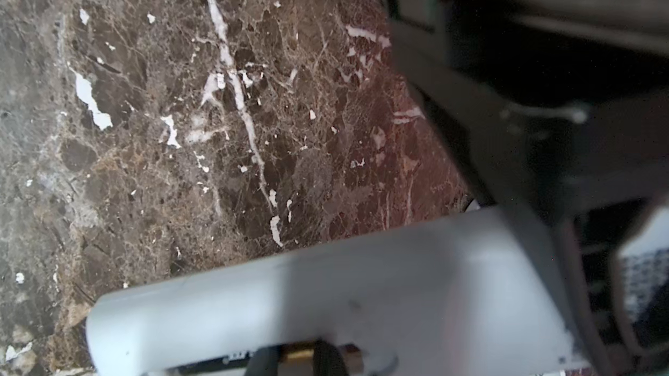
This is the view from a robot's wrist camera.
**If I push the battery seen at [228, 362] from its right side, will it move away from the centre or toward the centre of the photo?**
Away from the centre

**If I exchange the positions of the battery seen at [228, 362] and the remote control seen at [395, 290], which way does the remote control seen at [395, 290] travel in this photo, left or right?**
Left

